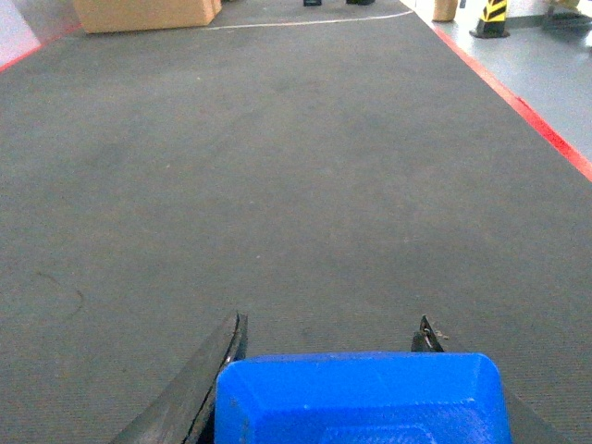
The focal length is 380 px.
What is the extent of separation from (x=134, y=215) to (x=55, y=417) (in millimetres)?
269

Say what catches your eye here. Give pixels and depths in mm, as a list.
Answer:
- belt [278, 166]: 580 mm

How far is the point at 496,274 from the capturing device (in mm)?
388

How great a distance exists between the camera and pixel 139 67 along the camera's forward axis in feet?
3.308

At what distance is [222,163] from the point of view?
0.599 m

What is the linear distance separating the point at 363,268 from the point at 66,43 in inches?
55.14

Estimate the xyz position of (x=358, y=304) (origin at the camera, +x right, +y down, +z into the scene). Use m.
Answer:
(0.054, 0.072, 0.368)

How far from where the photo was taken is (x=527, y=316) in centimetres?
34.7

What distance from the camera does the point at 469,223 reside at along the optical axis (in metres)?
0.451

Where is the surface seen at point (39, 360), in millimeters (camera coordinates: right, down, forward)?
(-246, 120, 347)

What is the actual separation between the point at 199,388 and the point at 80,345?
0.353 m

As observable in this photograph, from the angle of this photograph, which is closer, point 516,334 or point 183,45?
point 516,334

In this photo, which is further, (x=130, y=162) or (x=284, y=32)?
(x=284, y=32)

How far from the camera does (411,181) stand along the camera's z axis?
1.723ft

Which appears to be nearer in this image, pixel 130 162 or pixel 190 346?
pixel 190 346

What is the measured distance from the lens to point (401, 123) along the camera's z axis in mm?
668

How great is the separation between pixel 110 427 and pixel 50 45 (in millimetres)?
1409

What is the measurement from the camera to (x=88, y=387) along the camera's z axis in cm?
32.4
